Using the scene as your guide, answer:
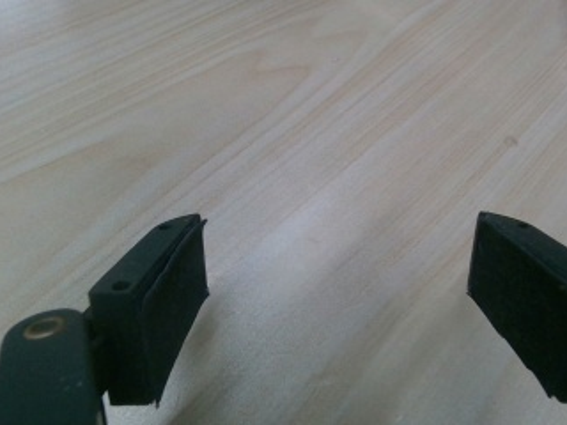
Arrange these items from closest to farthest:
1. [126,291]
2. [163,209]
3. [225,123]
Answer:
[126,291]
[163,209]
[225,123]

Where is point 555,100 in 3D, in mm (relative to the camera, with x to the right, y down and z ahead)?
(131, -54, 178)

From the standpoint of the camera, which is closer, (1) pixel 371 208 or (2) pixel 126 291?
(2) pixel 126 291

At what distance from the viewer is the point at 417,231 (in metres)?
0.14

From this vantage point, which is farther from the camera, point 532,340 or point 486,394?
point 486,394

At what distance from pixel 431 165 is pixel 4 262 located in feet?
0.50

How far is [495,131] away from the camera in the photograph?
0.17 m

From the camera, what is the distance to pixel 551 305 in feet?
0.22

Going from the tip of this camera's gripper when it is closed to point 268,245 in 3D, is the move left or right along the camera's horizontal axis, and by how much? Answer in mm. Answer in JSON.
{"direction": "left", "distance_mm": 20}

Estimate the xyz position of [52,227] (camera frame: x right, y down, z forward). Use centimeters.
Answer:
(-7.5, 0.5, 12.7)

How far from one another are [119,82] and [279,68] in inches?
2.64

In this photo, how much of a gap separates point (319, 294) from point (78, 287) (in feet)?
0.24

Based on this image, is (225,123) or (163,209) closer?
(163,209)

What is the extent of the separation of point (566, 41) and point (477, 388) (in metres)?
0.20

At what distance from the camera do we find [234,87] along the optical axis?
164 mm

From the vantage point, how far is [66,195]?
0.13m

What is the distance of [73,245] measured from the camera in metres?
0.12

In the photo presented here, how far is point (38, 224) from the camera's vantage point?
0.13 m

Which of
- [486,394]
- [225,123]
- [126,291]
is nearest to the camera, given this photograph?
[126,291]

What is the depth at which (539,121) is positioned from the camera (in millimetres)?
170

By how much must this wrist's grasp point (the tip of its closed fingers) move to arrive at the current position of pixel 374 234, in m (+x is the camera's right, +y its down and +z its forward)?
(0.017, 0.000, 0.022)

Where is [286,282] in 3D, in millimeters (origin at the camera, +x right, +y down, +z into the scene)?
(1, 23, 124)

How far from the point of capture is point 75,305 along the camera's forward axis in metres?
0.12

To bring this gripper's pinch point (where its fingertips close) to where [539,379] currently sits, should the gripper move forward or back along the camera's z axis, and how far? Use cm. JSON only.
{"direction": "back", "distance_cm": 4.1}

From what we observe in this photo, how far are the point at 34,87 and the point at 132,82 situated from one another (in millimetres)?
36

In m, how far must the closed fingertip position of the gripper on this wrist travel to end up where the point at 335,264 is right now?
0.02

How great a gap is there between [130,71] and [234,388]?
13.2cm
